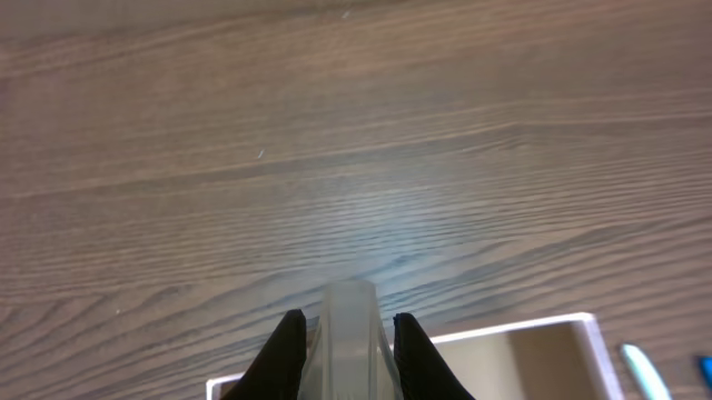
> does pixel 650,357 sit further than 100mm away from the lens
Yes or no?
Yes.
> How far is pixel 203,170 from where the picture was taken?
306mm.
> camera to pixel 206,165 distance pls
307mm.
